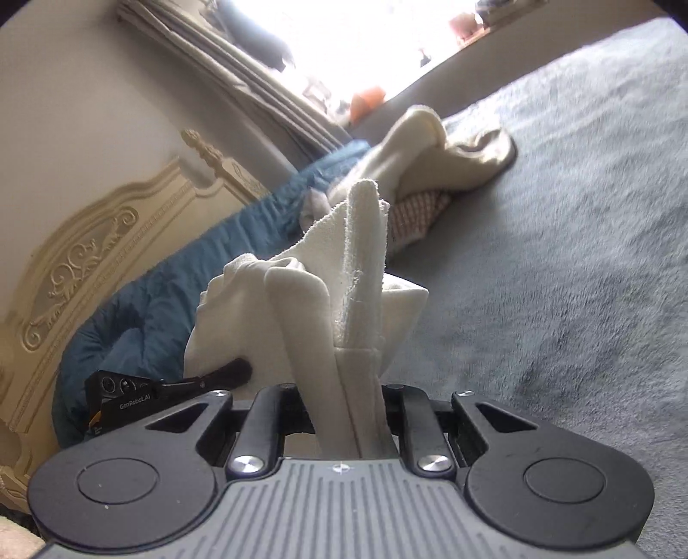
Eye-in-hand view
For pixel column 124, row 243 and pixel column 72, row 254, how much farther from the camera is the first? Use millimetres. Just the number.
174
checking depth order, pixel column 106, row 259 or pixel column 521, row 370 nearer the camera?
pixel column 521, row 370
How far off is pixel column 206, row 442 from whoever took this picture? Use millimetres. Just the number.
64
